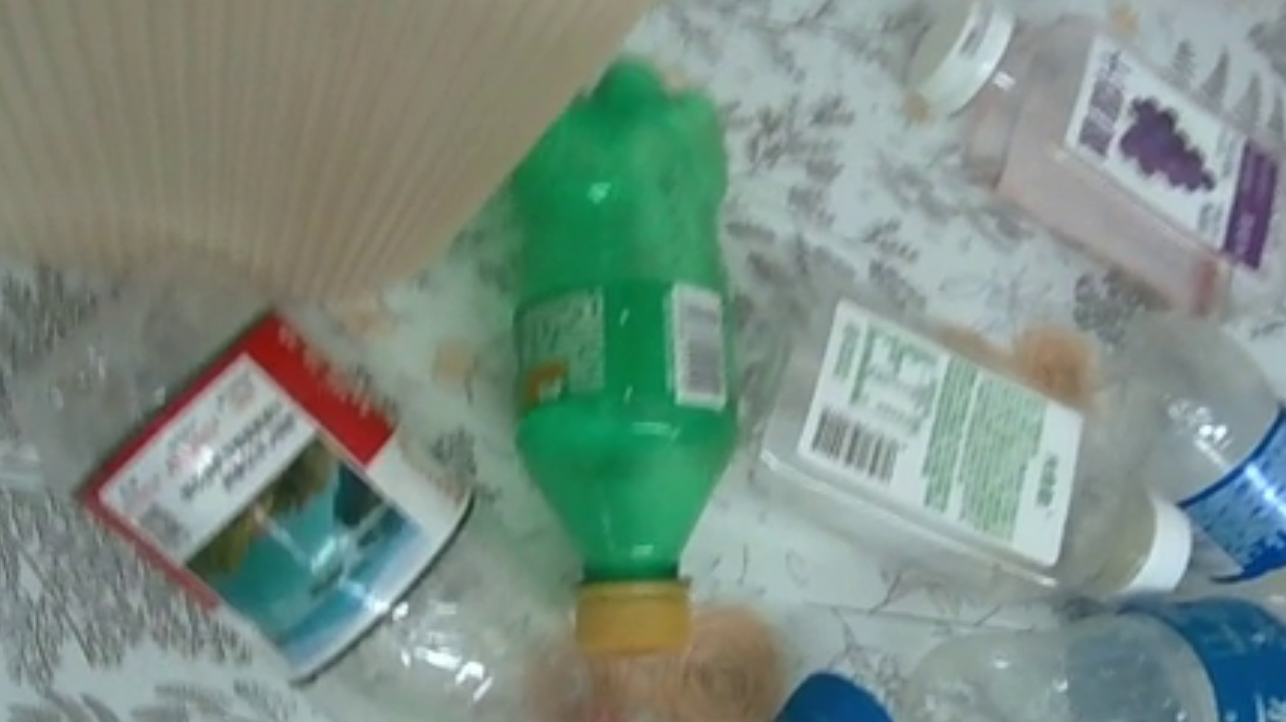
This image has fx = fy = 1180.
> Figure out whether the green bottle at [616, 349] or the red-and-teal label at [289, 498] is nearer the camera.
The red-and-teal label.
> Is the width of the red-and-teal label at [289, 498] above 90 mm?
No.
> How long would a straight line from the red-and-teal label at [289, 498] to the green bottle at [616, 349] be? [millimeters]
89 mm.
